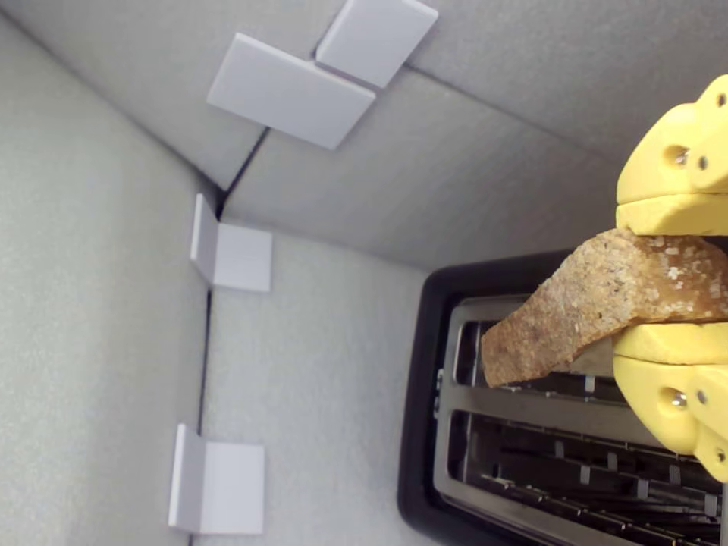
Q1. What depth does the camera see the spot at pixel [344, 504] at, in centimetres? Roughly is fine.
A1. ~51 centimetres.

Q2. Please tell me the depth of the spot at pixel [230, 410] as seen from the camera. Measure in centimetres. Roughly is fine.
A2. ~49 centimetres.

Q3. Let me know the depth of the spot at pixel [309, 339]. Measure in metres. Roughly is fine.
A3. ~0.57 metres.

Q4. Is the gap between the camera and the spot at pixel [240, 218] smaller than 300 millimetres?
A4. No.

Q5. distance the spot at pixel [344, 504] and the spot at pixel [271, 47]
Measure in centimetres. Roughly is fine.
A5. ~39 centimetres.

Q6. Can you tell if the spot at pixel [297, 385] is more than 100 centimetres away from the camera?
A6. No.

